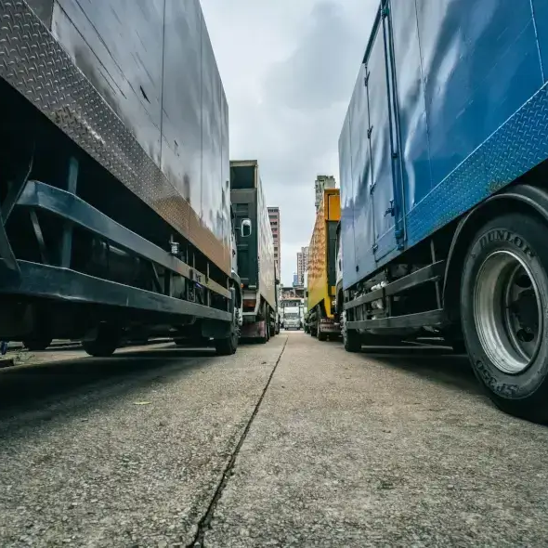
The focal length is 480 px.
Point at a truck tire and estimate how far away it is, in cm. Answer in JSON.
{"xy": [527, 321], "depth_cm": 234.9}
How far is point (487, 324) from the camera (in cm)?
251.2
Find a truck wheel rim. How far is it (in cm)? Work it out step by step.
Pixel: (507, 312)
Opposite edges: (500, 250), (515, 373)
Size in the image = sqrt((515 - 500)^2 + (373 - 250)^2) = 124 px
Real size: about 63.3 cm
Distance from the camera = focal length * real size / size in the image = 480 * 63.3 / 124 = 245.0 cm
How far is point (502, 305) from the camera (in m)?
2.508
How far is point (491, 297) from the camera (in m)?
2.524
